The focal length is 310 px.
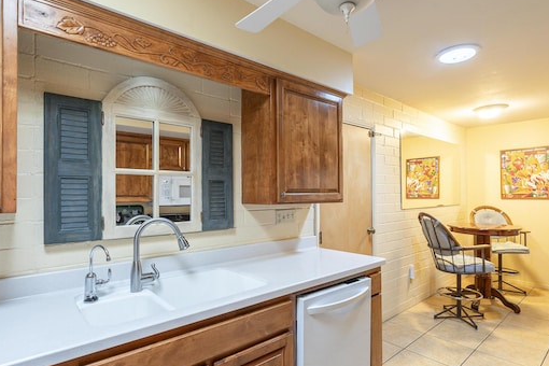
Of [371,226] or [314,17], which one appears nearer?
[314,17]

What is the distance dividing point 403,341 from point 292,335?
5.83 feet

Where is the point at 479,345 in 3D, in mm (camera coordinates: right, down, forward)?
(1739, 1378, 2567)

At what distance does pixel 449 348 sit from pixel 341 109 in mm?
2160

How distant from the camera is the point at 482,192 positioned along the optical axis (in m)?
4.55

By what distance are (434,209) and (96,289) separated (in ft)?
12.6

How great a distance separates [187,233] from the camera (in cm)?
173

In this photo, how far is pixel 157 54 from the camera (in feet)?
4.64

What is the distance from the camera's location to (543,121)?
412 cm

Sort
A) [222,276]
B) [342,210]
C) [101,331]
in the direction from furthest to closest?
[342,210] → [222,276] → [101,331]

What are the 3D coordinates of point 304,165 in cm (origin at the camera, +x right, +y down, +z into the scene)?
(19, -11, 197)

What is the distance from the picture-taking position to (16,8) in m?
1.08

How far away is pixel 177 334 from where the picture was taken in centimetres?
104

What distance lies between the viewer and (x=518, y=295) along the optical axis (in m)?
3.81

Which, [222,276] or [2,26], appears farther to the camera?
[222,276]

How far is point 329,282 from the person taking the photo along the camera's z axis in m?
1.57

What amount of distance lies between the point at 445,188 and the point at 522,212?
114 cm

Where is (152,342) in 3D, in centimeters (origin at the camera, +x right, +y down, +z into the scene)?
(-40, 52, 98)

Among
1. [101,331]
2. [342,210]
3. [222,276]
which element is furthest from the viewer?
[342,210]

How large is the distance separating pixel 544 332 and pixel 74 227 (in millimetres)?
3826

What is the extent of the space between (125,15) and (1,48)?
47 centimetres

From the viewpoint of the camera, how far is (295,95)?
1958mm
